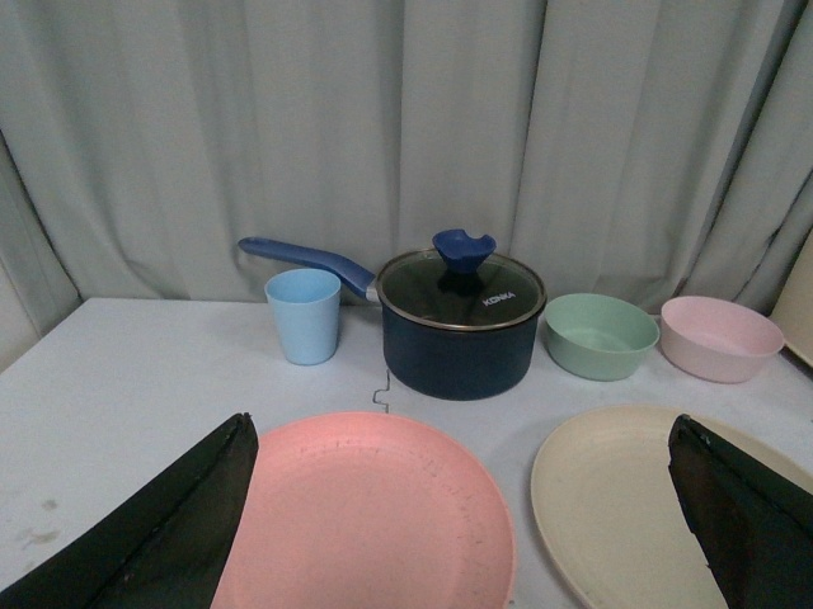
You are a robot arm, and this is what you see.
Prompt: Against the pink plate near (x=374, y=513), is the cream plate near (x=614, y=529) positioned right or left in this shot?
Response: Right

Prompt: To steer the gripper away from the cream plate near (x=614, y=529), which vertical direction in the image is correct?
Response: Up

